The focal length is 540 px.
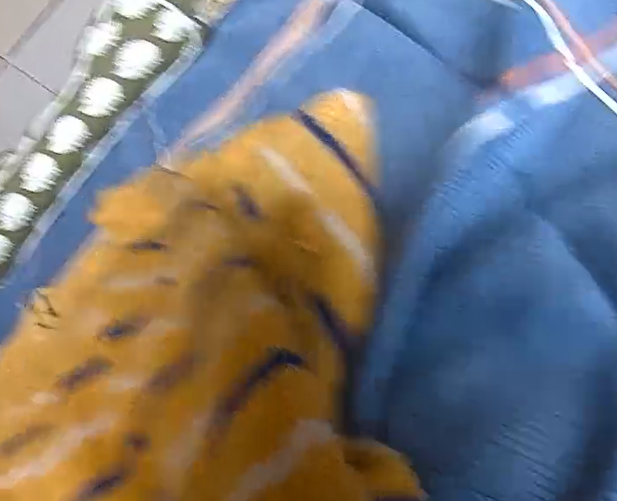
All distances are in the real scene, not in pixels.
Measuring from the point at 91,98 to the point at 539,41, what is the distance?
438 millimetres

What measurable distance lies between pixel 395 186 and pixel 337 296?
0.057m

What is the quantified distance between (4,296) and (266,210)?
17.34 inches

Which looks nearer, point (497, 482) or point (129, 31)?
point (497, 482)

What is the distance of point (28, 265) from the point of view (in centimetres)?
51.7

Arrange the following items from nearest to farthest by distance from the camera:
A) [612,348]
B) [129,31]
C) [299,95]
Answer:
[612,348] → [299,95] → [129,31]

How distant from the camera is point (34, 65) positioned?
1777 millimetres

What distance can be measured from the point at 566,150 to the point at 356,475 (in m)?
0.117

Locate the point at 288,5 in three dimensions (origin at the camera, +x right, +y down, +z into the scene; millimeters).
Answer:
(-8, -205, 410)

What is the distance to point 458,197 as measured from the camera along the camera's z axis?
0.164 metres

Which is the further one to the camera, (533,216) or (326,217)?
(326,217)

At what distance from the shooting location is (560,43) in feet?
0.564

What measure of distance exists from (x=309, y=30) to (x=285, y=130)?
13.4 cm

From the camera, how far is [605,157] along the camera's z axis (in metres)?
0.138

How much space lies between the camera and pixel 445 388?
0.131 meters

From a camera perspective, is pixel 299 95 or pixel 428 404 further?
pixel 299 95

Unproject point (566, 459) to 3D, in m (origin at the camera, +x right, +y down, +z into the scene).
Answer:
(0.058, 0.040, 0.100)

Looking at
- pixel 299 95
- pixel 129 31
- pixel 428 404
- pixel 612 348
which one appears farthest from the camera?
pixel 129 31

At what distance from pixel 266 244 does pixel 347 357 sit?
0.053 m

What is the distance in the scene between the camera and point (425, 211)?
0.551 ft

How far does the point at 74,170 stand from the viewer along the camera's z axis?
0.522 m

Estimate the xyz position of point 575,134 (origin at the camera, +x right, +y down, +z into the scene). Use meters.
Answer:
(0.084, -0.041, 0.152)

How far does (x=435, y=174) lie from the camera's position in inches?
6.97
